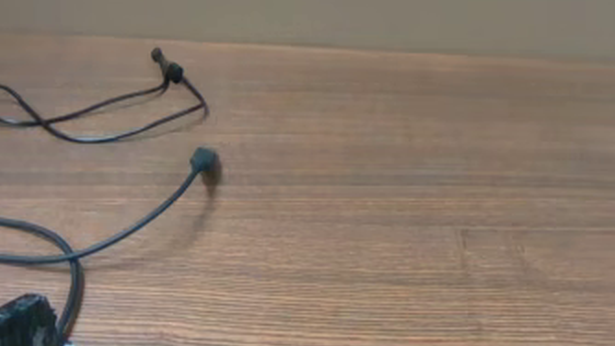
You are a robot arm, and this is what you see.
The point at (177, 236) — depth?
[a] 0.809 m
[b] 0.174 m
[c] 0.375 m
c
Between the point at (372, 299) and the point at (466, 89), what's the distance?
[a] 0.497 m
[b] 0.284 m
b
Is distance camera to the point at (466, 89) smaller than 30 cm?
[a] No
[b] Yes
a
